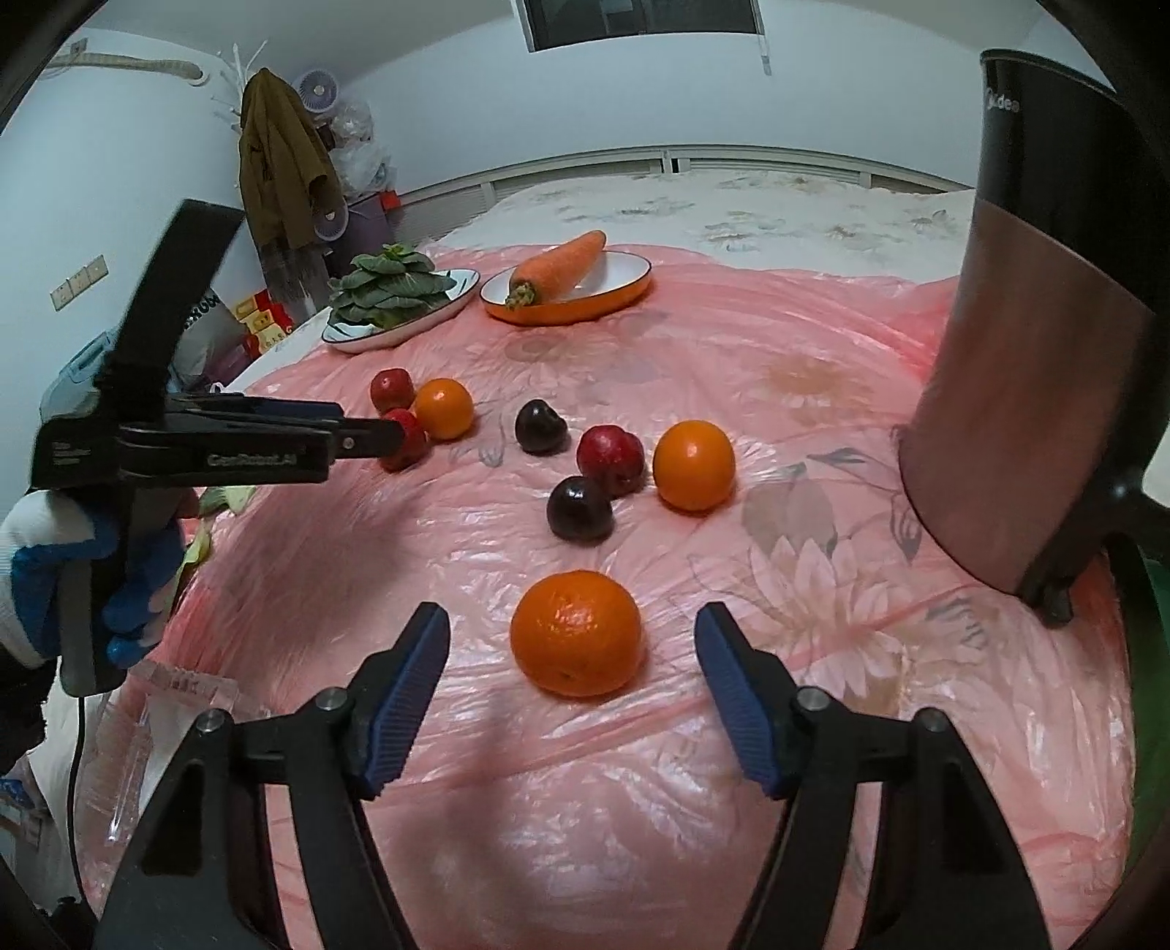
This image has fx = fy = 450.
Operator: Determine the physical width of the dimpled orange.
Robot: 4.3 centimeters wide.
